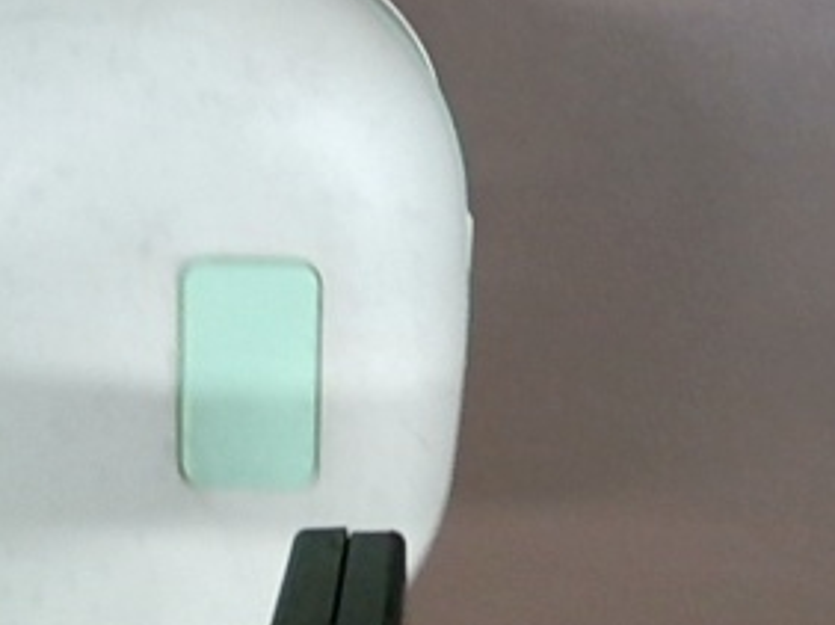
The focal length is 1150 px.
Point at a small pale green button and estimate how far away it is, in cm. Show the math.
Position in the image: (250, 312)
Edge pixels: (248, 259), (248, 487)
Size in pixels = 487 - 259 = 228 px
Physical size ≈ 4.4 cm
Distance from the camera = focal length * physical size / size in pixels = 1150 * 4.4 / 228 = 22.2 cm
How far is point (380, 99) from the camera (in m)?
0.211
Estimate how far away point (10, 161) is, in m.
0.205
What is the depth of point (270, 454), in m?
0.215
